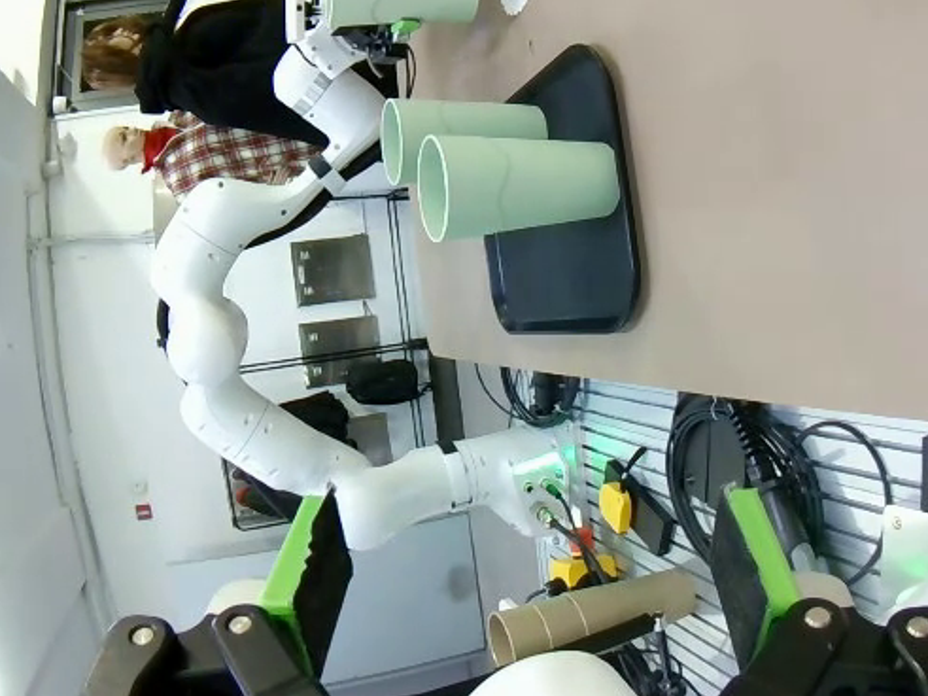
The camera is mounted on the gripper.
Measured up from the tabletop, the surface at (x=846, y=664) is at 24.0cm.
